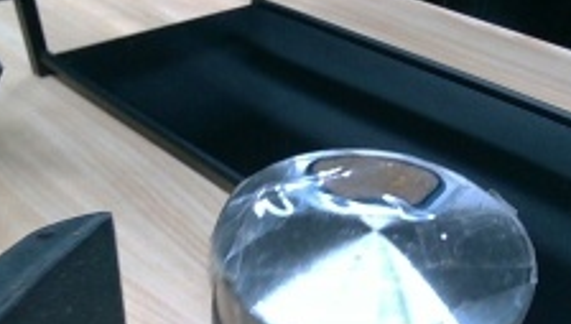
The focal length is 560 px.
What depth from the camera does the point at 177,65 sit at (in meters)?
0.31

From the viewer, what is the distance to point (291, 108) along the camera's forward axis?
10.88 inches

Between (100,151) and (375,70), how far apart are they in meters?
0.16

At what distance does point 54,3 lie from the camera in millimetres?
414

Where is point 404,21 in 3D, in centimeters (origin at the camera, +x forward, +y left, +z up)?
(41.2, -8.9, 10.4)

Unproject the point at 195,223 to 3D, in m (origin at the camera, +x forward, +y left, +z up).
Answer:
(0.213, 0.034, -0.023)

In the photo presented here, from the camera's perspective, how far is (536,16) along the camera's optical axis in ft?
4.79

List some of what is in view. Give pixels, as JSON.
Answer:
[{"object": "brushed metal lid", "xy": [373, 309]}]

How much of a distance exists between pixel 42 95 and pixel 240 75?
10.2 cm

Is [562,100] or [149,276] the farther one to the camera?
[562,100]

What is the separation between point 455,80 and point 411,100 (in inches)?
1.58

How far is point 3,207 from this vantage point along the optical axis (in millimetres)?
222

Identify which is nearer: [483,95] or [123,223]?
[123,223]

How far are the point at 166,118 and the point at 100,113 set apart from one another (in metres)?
0.04

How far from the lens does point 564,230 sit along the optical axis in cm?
20.4

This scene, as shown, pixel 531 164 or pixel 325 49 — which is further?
pixel 325 49

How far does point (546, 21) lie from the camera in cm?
146.1

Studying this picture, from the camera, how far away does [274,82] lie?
29.9cm
